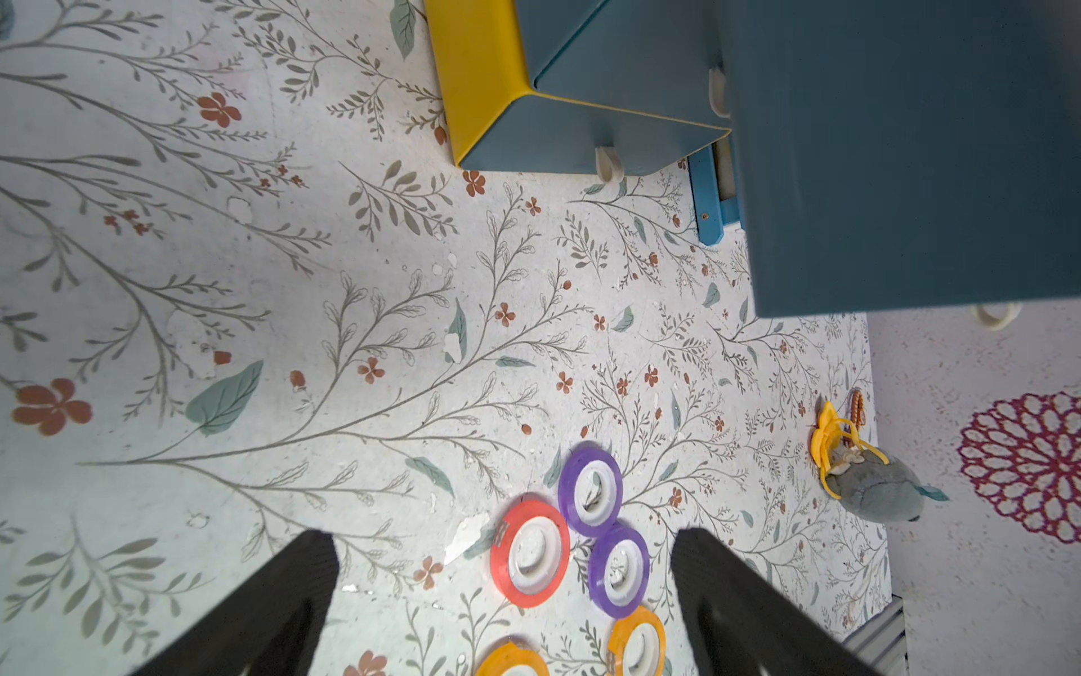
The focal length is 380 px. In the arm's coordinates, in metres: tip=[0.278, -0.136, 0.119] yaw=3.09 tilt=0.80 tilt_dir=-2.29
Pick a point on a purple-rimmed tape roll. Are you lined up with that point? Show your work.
Purple-rimmed tape roll: at (591, 480)
Going straight down, the gripper lands at: (392, 467)
Gap right in the image ≈ 0.136 m
Gap up in the image ≈ -0.022 m
Image right, in the arm's axes = (cos(yaw), sin(yaw)) = (cos(3.09), sin(3.09)) = (-0.999, 0.052)
Image up, in the arm's axes = (-sin(yaw), cos(yaw)) = (-0.052, -0.999)
Move = gap right * image right + gap up * image up = 0.136 * (-0.999, 0.052) + (-0.022) * (-0.052, -0.999) = (-0.135, 0.029) m
New position = tip + move = (0.278, -0.136) + (-0.135, 0.029) = (0.143, -0.107) m
Length of the move = sqrt((-0.135)^2 + 0.029^2) = 0.138 m
Lined up (within 0.02 m)? 0.138 >= 0.02, so no
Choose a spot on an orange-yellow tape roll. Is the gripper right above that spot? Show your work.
Orange-yellow tape roll: at (643, 625)
Going straight down, the gripper lands at: (392, 467)
Gap right in the image ≈ 0.183 m
Gap up in the image ≈ -0.122 m
Image right, in the arm's axes = (cos(yaw), sin(yaw)) = (cos(3.09), sin(3.09)) = (-0.999, 0.052)
Image up, in the arm's axes = (-sin(yaw), cos(yaw)) = (-0.052, -0.999)
Move = gap right * image right + gap up * image up = 0.183 * (-0.999, 0.052) + (-0.122) * (-0.052, -0.999) = (-0.176, 0.131) m
New position = tip + move = (0.278, -0.136) + (-0.176, 0.131) = (0.102, -0.005) m
Length of the move = sqrt((-0.176)^2 + 0.131^2) = 0.219 m
Lined up (within 0.02 m)? 0.219 >= 0.02, so no
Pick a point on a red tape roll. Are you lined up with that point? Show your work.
Red tape roll: at (527, 566)
Going straight down, the gripper lands at: (392, 467)
Gap right in the image ≈ 0.082 m
Gap up in the image ≈ -0.062 m
Image right, in the arm's axes = (cos(yaw), sin(yaw)) = (cos(3.09), sin(3.09)) = (-0.999, 0.052)
Image up, in the arm's axes = (-sin(yaw), cos(yaw)) = (-0.052, -0.999)
Move = gap right * image right + gap up * image up = 0.082 * (-0.999, 0.052) + (-0.062) * (-0.052, -0.999) = (-0.079, 0.066) m
New position = tip + move = (0.278, -0.136) + (-0.079, 0.066) = (0.199, -0.070) m
Length of the move = sqrt((-0.079)^2 + 0.066^2) = 0.103 m
Lined up (within 0.02 m)? 0.103 >= 0.02, so no
